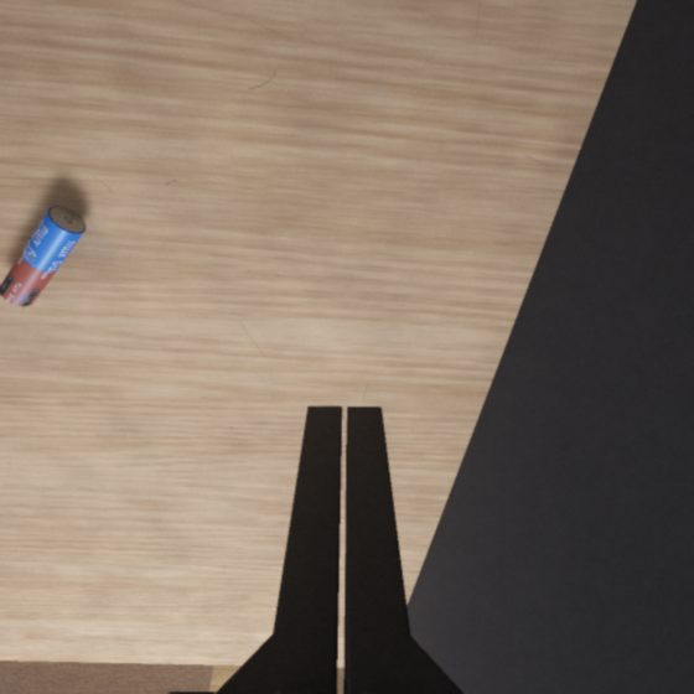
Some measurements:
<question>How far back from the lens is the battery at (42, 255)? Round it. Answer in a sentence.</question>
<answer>I'd say 9 in.</answer>
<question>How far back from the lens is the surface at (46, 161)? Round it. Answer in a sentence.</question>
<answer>I'd say 9 in.</answer>
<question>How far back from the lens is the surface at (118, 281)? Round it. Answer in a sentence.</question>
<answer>I'd say 10 in.</answer>
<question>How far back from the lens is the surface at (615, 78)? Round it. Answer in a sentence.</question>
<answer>I'd say 8 in.</answer>
